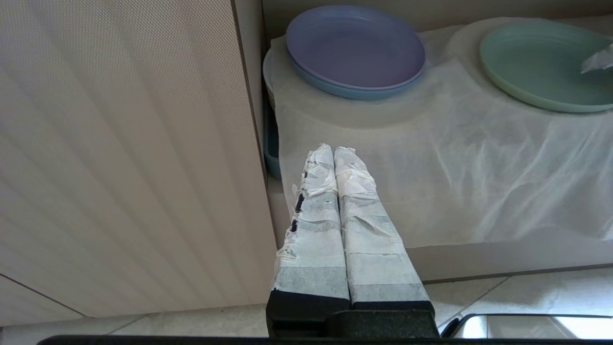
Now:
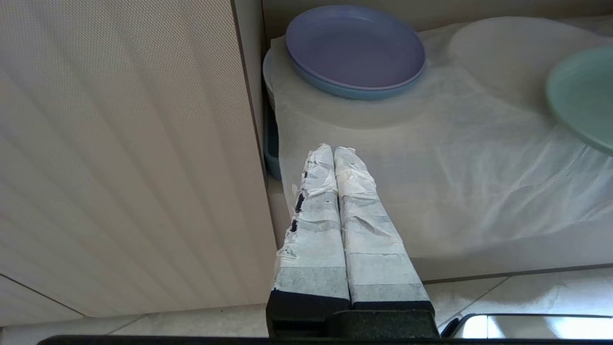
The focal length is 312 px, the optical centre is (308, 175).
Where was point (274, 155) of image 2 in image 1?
[274, 155]
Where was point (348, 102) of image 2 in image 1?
[348, 102]
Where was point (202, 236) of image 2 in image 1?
[203, 236]
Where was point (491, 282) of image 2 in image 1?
[491, 282]
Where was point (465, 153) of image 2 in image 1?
[465, 152]
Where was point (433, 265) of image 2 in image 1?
[433, 265]
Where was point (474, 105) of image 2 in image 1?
[474, 104]
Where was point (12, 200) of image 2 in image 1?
[13, 199]
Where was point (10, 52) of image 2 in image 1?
[12, 52]
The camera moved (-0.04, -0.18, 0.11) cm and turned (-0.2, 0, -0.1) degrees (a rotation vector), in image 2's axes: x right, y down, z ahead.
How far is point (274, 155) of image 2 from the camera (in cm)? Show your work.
In image 1: (274, 155)
Lens distortion: small
Without the rotation = (274, 155) rotated by (0.2, 0, 0.1) degrees = (274, 154)
Disparity in y = 154 − 155 = -1 px, too small to triangulate
Estimated depth ≈ 35.9 cm
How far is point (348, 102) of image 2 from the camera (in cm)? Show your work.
In image 1: (348, 102)
Lens distortion: small
Without the rotation = (348, 102) rotated by (0.2, 0, 0.1) degrees = (348, 101)
Disparity in y = 101 − 102 = -1 px, too small to triangulate
Estimated depth ≈ 38.0 cm
